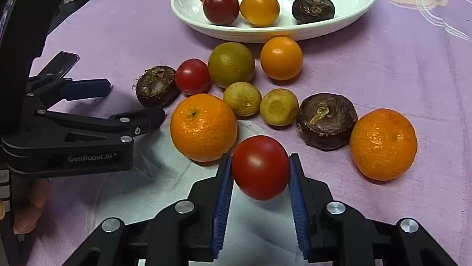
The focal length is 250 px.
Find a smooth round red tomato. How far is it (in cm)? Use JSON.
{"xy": [260, 167], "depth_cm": 10.5}
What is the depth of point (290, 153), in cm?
16.2
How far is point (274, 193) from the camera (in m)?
0.11
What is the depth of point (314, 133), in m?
0.15
